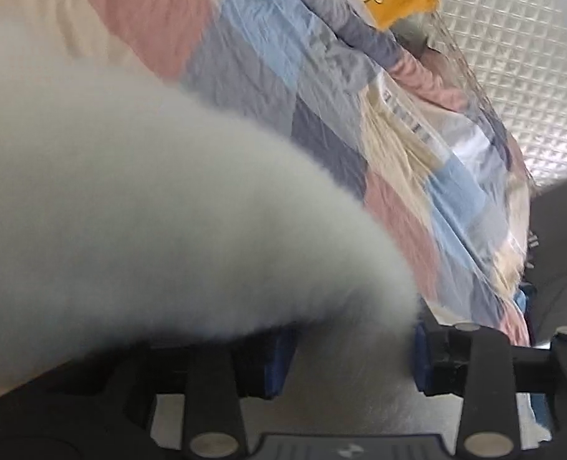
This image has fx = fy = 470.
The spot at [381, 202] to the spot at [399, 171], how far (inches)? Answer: 6.3 inches.
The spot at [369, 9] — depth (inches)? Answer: 37.7 inches.
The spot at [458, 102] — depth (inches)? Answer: 41.2 inches.
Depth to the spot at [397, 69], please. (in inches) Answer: 36.7 inches.
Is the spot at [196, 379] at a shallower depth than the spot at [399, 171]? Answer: Yep.
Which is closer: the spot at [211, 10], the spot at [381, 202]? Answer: The spot at [211, 10].
